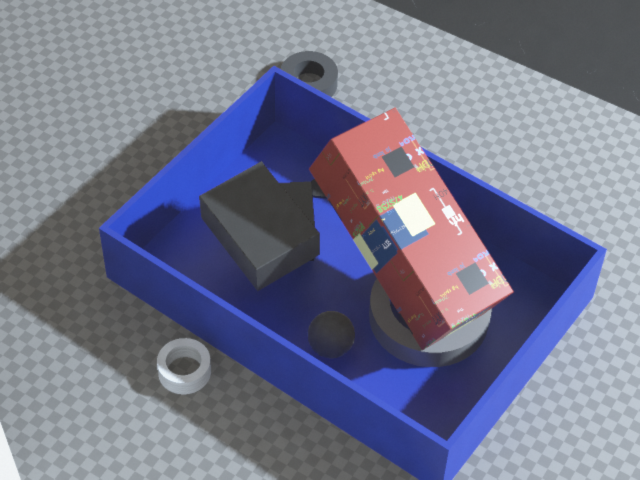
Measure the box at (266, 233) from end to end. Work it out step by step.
Physical span ≈ 10.2 cm
Edges: (226, 181), (294, 269)
Span in pixels = √((294 - 226)² + (269 - 181)²) = 111 px
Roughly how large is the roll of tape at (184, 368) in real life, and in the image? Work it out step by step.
Physical span ≈ 5.1 cm
Edges: (184, 338), (184, 393)
Span in pixels = 393 - 338 = 55 px
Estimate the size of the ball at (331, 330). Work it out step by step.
Physical span ≈ 4.1 cm
Edges: (331, 311), (331, 357)
Span in pixels = 357 - 311 = 46 px
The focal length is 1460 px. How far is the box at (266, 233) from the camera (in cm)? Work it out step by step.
Depth = focal length × physical span / span in pixels = 1460 × 10.2 / 111 = 134.2 cm
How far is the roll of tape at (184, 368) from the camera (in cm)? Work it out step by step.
Depth = focal length × physical span / span in pixels = 1460 × 5.1 / 55 = 135.4 cm
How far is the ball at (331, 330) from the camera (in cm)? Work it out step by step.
Depth = focal length × physical span / span in pixels = 1460 × 4.1 / 46 = 130.1 cm
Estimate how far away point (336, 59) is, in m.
1.565
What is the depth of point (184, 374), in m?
1.315
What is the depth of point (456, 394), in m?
1.305
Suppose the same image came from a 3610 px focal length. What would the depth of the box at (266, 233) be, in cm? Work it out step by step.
Depth = focal length × physical span / span in pixels = 3610 × 10.2 / 111 = 331.7 cm
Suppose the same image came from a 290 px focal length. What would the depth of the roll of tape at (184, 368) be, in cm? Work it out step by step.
Depth = focal length × physical span / span in pixels = 290 × 5.1 / 55 = 26.9 cm
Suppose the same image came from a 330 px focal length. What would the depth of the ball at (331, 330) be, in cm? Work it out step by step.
Depth = focal length × physical span / span in pixels = 330 × 4.1 / 46 = 29.4 cm
